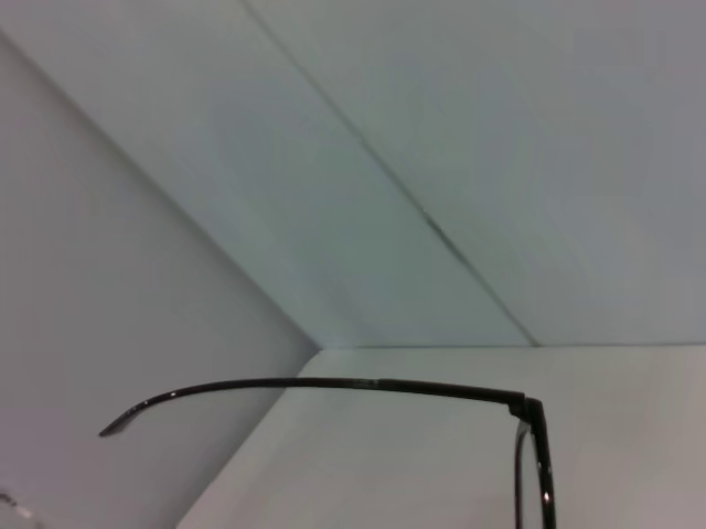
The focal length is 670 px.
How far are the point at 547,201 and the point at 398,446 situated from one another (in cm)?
29.6

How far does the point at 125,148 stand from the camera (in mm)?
784

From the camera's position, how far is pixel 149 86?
2.151 feet

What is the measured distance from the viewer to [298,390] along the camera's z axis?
0.902 m

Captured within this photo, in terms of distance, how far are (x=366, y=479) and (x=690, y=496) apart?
309 millimetres

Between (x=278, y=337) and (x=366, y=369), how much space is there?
0.146m

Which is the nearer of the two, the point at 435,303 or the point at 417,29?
the point at 417,29

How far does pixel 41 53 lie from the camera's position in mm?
731

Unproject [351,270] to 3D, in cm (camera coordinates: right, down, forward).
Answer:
(-1.0, 0.4, 70.6)

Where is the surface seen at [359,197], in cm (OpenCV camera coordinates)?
(-0.1, -6.2, 60.6)

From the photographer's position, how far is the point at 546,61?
373mm

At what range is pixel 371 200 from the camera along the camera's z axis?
597mm

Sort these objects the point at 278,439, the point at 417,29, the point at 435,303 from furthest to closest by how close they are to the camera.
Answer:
the point at 278,439
the point at 435,303
the point at 417,29

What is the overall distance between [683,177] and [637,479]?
0.195 metres

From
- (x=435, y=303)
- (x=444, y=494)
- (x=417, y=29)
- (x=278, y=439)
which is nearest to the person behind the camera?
(x=417, y=29)

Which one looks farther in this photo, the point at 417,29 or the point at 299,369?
the point at 299,369

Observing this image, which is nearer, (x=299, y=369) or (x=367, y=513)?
(x=367, y=513)

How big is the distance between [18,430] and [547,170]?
0.593 m

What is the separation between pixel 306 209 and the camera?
66.6 cm

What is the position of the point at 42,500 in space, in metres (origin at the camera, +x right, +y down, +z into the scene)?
(-0.333, 0.246, 0.706)

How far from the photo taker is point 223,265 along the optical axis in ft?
2.829

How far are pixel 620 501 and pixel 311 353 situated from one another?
21.80 inches

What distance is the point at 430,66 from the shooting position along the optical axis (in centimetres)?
42.7
